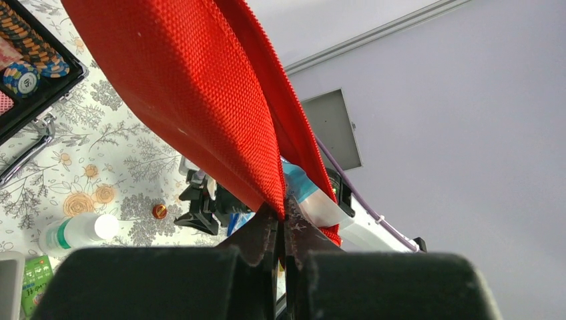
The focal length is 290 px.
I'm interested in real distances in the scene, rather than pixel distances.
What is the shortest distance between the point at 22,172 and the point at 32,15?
0.674 feet

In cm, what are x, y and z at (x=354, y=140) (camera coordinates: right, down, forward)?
(21.0, -6.8, 85.9)

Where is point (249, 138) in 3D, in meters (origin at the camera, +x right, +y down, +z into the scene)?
(-0.011, -0.008, 0.095)

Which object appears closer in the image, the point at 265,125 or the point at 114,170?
the point at 265,125

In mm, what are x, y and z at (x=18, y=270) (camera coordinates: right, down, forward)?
(-279, 113, 298)

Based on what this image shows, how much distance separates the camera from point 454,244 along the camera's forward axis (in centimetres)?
84.9

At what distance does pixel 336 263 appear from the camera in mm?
33

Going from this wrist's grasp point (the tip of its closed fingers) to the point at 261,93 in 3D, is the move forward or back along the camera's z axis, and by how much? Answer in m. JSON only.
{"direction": "back", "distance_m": 0.053}

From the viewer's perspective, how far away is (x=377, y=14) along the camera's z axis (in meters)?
0.831

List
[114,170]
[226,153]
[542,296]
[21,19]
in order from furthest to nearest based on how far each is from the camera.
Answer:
[542,296], [114,170], [21,19], [226,153]

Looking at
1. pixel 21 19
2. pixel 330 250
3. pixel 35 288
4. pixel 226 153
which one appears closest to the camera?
pixel 330 250

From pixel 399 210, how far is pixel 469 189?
0.675ft

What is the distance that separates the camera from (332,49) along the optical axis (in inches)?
38.61

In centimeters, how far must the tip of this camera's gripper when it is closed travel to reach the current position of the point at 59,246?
32.4

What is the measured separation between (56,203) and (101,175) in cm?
7.5

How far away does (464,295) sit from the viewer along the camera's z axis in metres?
0.030

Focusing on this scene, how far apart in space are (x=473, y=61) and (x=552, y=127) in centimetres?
26.7

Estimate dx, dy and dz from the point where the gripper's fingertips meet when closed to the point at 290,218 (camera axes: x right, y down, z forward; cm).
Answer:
(0.4, 0.2, -4.3)

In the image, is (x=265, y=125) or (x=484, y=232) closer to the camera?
(x=265, y=125)

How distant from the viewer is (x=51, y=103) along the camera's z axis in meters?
0.363

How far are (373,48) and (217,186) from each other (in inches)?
30.26

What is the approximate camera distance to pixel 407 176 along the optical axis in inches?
35.55

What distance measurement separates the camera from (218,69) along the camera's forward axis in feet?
0.278

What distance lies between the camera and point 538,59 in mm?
770

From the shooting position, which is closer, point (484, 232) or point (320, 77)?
point (484, 232)

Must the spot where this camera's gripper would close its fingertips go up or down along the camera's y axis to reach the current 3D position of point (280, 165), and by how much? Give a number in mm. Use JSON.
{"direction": "up", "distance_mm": 18}
